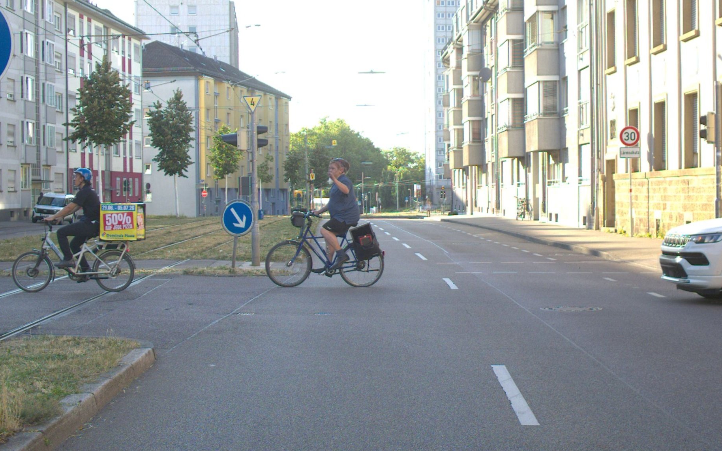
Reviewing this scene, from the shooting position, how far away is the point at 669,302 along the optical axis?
18.6 meters

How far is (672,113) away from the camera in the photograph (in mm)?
38156

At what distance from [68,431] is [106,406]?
3.84 ft

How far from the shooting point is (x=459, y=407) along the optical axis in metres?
9.54

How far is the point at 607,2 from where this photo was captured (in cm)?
4609

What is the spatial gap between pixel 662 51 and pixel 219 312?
24.8 m

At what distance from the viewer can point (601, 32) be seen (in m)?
46.4

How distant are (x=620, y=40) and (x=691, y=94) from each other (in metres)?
9.61

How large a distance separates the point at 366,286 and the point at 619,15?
26037mm

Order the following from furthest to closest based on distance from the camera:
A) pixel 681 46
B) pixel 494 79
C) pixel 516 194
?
pixel 494 79 → pixel 516 194 → pixel 681 46

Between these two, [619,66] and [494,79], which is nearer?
[619,66]

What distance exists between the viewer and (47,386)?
31.3ft

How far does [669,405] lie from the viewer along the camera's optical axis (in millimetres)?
9874

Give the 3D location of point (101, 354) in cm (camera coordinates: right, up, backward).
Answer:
(-218, -108, -1135)

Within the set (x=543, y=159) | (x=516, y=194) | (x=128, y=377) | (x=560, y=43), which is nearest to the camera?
(x=128, y=377)

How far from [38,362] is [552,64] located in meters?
44.4

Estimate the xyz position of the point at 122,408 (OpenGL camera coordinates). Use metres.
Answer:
(-1.66, -1.27, -9.40)

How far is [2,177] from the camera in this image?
77612 mm

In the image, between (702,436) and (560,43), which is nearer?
(702,436)

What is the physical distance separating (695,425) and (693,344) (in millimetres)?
4650

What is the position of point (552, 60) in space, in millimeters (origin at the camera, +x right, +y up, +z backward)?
(7551, 6493, -53471)

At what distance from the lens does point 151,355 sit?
1139cm

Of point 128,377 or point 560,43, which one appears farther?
point 560,43
